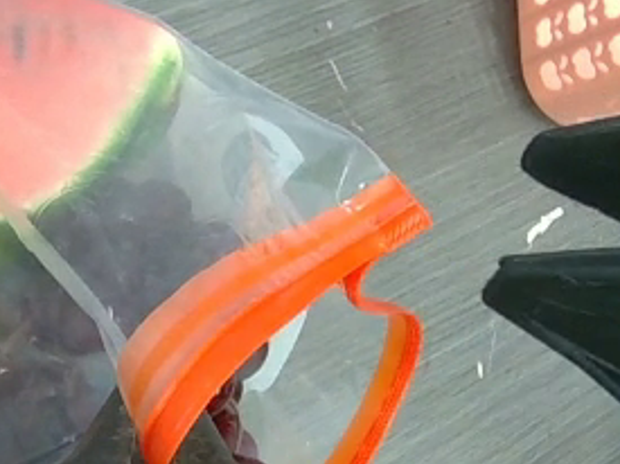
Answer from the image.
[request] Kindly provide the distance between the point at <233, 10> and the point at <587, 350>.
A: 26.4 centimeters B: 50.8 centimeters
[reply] A
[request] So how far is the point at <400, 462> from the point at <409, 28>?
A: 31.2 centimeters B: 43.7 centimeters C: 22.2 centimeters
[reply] C
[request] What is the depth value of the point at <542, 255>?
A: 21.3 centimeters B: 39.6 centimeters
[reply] A
